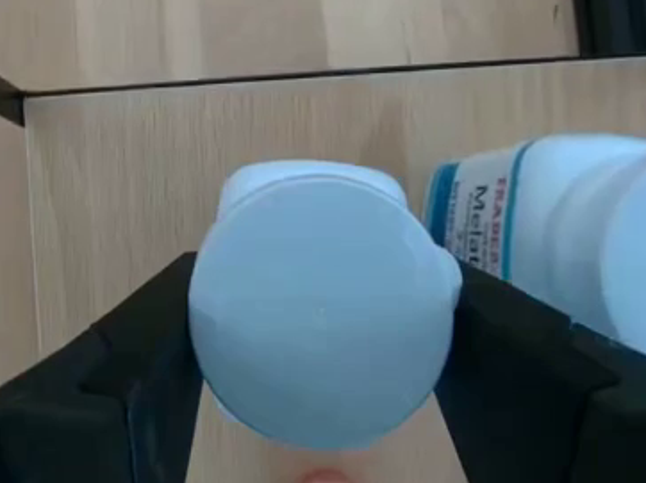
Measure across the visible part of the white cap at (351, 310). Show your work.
Actual size ~ 3.9 cm
Edges: (192, 282), (452, 328)
Apparent size = sqrt((452 - 192)**2 + (328 - 282)**2) = 264 px
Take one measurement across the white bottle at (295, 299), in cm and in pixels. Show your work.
Actual size ~ 3.9 cm
Edges: (192, 281), (452, 328)
Apparent size = sqrt((452 - 192)**2 + (328 - 281)**2) = 264 px
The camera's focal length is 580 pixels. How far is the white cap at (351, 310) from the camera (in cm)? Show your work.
Depth = focal length * actual size / apparent size = 580 * 3.9 / 264 = 8.6 cm
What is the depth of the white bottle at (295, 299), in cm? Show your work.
Depth = focal length * actual size / apparent size = 580 * 3.9 / 264 = 8.6 cm
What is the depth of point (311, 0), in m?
0.22
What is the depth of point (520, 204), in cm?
11.4
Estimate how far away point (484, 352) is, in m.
0.08
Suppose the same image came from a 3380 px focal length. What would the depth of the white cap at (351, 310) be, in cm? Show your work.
Depth = focal length * actual size / apparent size = 3380 * 3.9 / 264 = 49.9 cm
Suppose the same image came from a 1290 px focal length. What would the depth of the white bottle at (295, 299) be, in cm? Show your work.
Depth = focal length * actual size / apparent size = 1290 * 3.9 / 264 = 19.1 cm
